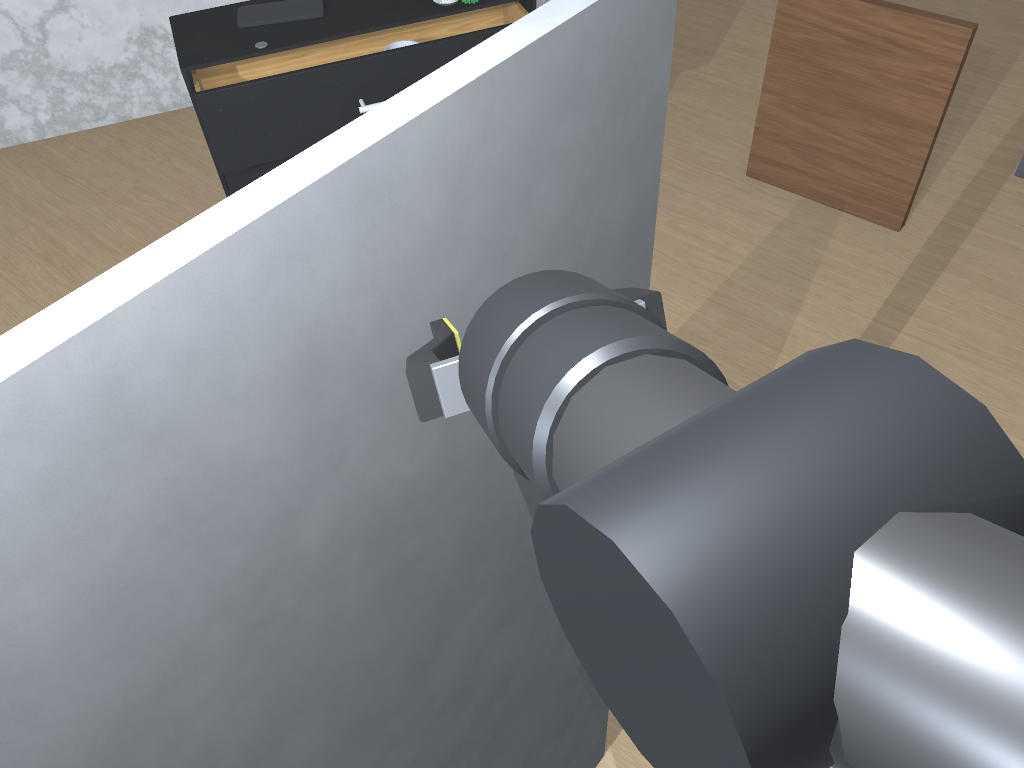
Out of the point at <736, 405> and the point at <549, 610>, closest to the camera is the point at <736, 405>.
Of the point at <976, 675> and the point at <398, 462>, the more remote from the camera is the point at <398, 462>.
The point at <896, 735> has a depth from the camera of 5.5 inches.
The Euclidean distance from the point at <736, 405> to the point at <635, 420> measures 1.3 inches.
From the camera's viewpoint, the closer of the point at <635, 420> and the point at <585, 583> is the point at <585, 583>.
